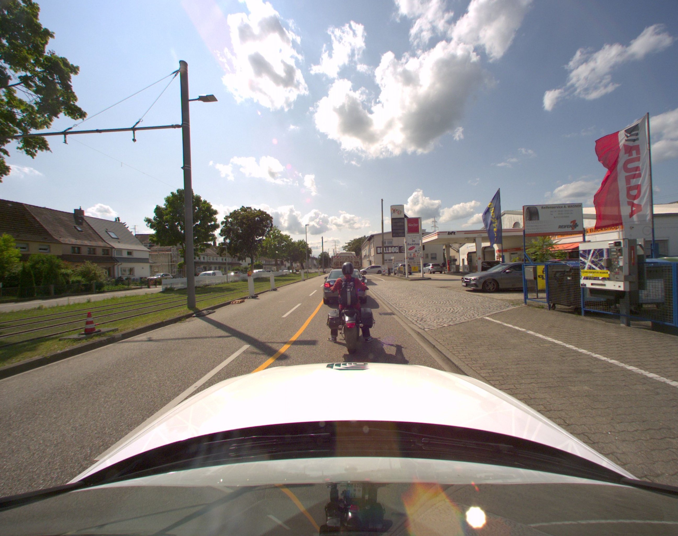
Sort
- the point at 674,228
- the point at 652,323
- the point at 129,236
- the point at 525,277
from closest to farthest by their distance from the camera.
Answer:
the point at 652,323
the point at 525,277
the point at 674,228
the point at 129,236

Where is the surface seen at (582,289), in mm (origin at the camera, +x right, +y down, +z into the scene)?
(5868, 564, 6242)

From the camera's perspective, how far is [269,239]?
5561 centimetres

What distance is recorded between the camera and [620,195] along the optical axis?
864 centimetres

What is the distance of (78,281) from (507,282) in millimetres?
33028

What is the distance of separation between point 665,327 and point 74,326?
1502 cm

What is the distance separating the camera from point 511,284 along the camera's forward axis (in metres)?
11.8

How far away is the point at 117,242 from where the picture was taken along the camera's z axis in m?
38.6

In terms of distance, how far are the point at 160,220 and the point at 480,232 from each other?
32250mm

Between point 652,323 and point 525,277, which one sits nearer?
point 652,323

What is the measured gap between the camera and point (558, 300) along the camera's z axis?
6.96 meters

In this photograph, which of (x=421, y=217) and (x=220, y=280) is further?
(x=220, y=280)

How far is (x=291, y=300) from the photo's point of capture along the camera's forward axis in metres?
12.2

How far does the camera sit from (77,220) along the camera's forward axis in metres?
35.3

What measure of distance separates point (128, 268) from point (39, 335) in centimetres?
4088

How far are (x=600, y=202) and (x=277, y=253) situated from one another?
5254 centimetres

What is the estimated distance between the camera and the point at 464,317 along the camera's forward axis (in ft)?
22.6

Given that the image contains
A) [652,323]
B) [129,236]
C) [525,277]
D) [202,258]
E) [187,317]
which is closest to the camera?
[652,323]

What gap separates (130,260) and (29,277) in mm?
22343

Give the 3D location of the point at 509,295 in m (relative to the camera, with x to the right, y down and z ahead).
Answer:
(7.04, 1.19, 10.74)

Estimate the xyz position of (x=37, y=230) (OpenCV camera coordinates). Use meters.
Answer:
(-35.10, -4.11, 29.09)

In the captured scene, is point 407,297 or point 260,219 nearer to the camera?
point 407,297

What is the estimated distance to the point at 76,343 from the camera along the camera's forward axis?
5.57 metres
